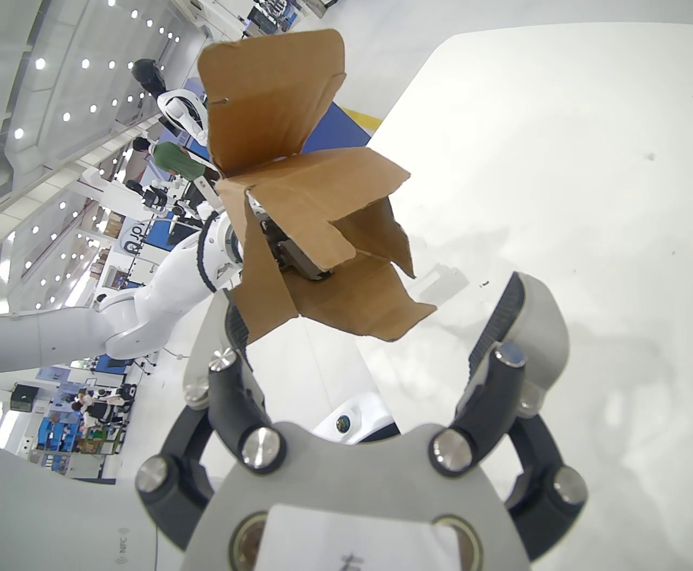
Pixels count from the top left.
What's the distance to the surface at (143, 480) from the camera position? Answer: 5.9 centimetres
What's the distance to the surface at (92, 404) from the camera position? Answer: 423.5 centimetres
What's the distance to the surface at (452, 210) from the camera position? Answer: 39.9 centimetres
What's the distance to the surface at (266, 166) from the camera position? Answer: 17.0 centimetres
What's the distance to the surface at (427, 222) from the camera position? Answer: 42.4 centimetres
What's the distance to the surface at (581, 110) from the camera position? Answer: 31.3 centimetres
